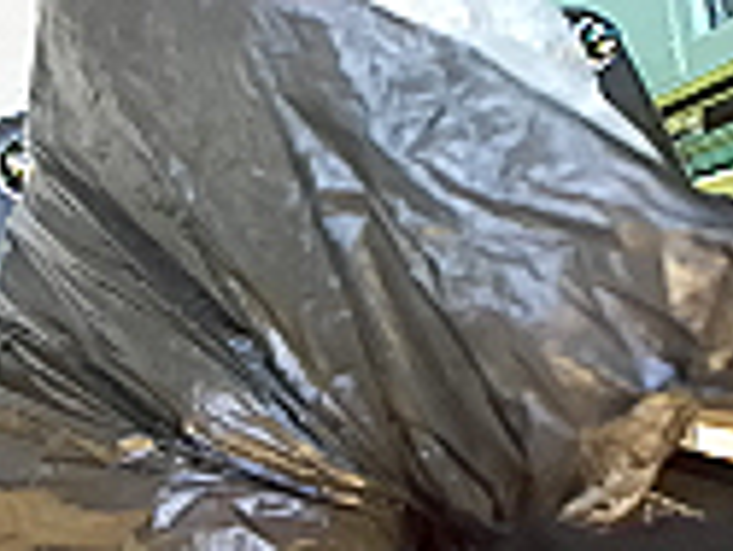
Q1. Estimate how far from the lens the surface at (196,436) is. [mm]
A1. 142

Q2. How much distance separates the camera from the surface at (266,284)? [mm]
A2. 145

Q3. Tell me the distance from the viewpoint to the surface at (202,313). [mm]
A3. 152

